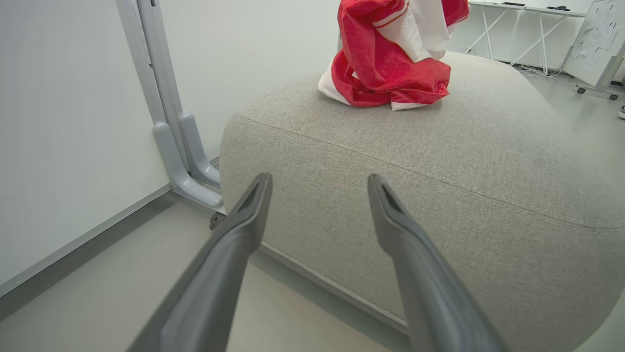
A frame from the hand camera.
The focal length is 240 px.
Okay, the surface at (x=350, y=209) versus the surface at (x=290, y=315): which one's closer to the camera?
surface at (x=350, y=209)

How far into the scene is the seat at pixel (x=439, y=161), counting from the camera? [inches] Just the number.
10.1

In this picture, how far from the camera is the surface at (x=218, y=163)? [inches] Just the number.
28.5

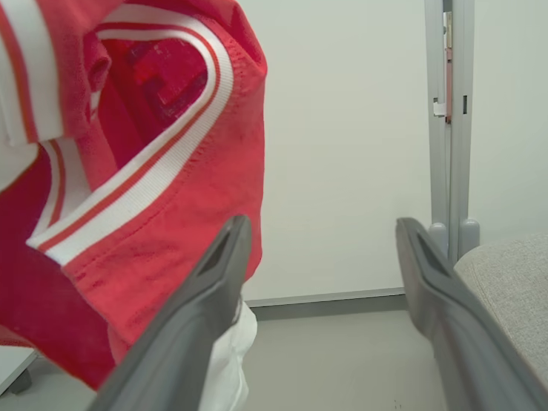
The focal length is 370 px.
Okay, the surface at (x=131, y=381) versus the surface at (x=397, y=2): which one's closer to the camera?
surface at (x=131, y=381)

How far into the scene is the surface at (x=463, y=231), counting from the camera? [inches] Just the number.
28.9

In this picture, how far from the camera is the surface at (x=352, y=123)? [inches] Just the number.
27.6

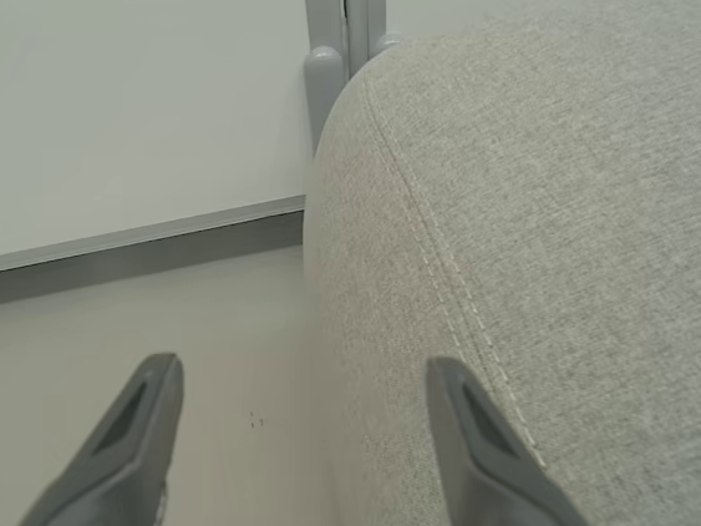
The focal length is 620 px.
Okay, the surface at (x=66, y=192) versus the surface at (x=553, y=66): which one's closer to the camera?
surface at (x=553, y=66)

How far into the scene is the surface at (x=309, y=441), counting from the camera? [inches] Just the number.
20.8

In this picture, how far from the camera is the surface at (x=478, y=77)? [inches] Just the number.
10.8

